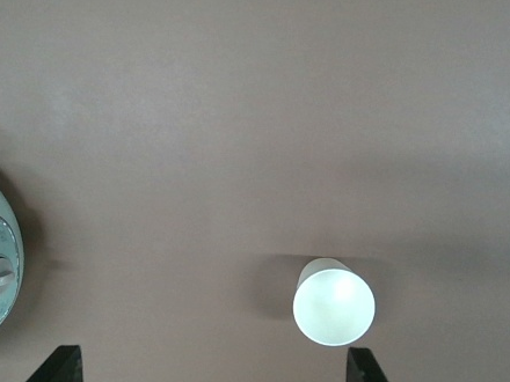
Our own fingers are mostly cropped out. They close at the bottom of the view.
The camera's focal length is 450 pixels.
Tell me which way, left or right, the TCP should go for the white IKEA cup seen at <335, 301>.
right
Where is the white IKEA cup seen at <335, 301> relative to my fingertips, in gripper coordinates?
9.8 centimeters to the right, 5.5 centimeters down, 25.6 centimeters forward
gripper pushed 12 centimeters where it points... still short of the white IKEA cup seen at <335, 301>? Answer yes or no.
yes
